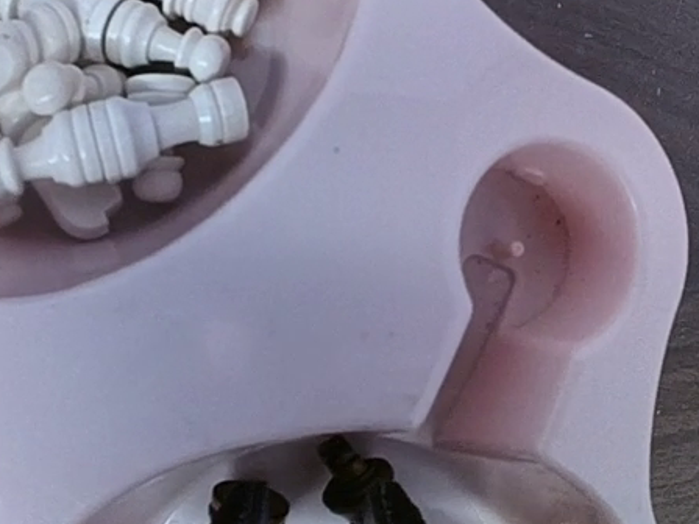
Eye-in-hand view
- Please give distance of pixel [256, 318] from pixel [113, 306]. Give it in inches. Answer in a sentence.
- As the crow flies, pixel [256, 318] to pixel [113, 306] is 0.8 inches.
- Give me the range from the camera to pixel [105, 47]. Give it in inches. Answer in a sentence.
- The range from the camera to pixel [105, 47] is 4.0 inches.
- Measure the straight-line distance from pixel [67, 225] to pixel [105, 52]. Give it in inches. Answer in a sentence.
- A straight line from pixel [67, 225] to pixel [105, 52] would be 1.6 inches long.
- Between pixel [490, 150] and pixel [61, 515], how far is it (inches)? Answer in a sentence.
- Taking depth into account, pixel [61, 515] and pixel [490, 150] are 3.4 inches apart.
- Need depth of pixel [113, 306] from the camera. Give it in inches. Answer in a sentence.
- The distance between the lens and pixel [113, 306] is 2.7 inches.
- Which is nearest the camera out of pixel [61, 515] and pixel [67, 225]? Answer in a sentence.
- When pixel [61, 515] and pixel [67, 225] are compared by distance to the camera, the closer is pixel [61, 515].
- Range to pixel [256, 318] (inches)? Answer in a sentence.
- Measured from the camera, pixel [256, 318] is 2.8 inches away.
